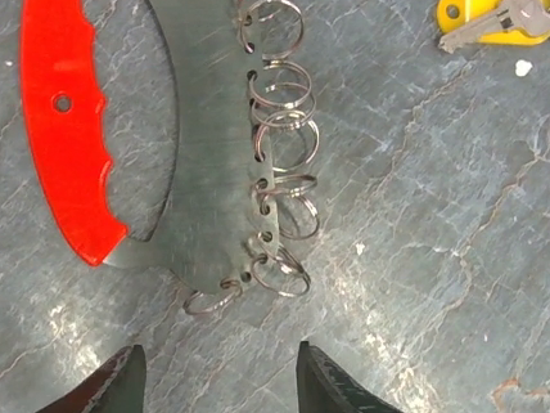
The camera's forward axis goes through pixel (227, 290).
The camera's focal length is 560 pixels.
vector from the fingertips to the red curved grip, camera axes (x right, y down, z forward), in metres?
(-0.055, -0.066, 0.053)

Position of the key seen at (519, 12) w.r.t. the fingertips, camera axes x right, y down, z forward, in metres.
(0.117, -0.128, 0.067)

